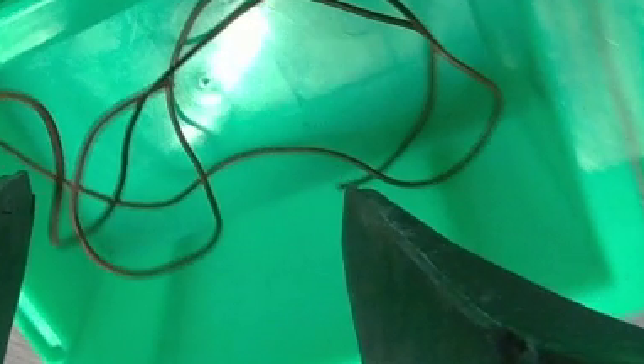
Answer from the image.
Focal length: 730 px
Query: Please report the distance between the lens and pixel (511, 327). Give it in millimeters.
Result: 81mm
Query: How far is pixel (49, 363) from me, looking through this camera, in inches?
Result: 8.7in
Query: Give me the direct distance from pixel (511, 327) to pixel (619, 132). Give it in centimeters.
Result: 8.1cm
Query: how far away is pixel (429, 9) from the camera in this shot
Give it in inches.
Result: 8.4in
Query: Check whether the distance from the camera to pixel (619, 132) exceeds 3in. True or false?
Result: True
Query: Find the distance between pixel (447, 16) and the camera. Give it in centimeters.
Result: 21.5cm
